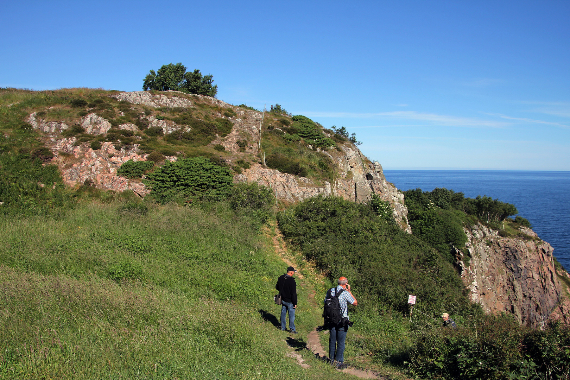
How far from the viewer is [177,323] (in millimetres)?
5555

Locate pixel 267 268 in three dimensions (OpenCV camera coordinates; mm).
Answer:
(-622, 2878, 10945)

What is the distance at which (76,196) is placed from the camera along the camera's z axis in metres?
16.5

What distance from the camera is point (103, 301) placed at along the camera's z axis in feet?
19.2

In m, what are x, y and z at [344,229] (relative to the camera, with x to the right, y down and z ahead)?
(2.99, 1.97, 14.95)

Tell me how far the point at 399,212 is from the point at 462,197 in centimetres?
1785

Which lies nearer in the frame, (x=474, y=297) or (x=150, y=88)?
(x=474, y=297)

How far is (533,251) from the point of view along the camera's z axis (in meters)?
29.6

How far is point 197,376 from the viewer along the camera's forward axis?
13.8 feet

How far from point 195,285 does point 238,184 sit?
10576mm

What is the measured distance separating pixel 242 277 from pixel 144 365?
502cm

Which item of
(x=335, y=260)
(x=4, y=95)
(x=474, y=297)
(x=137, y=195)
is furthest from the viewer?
(x=4, y=95)

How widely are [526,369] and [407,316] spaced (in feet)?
18.3

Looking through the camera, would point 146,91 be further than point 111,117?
Yes

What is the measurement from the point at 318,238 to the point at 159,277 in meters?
7.99

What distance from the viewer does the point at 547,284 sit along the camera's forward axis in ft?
94.9

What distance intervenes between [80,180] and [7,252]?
34.2ft

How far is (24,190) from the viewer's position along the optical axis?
15656 millimetres

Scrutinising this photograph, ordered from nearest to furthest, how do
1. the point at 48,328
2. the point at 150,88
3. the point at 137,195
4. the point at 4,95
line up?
the point at 48,328 → the point at 137,195 → the point at 4,95 → the point at 150,88

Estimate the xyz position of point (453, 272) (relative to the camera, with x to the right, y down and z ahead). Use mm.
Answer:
(8770, 4325, 15680)

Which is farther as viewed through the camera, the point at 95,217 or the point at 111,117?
the point at 111,117

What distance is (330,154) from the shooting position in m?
26.5

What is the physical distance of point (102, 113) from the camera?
2483 centimetres
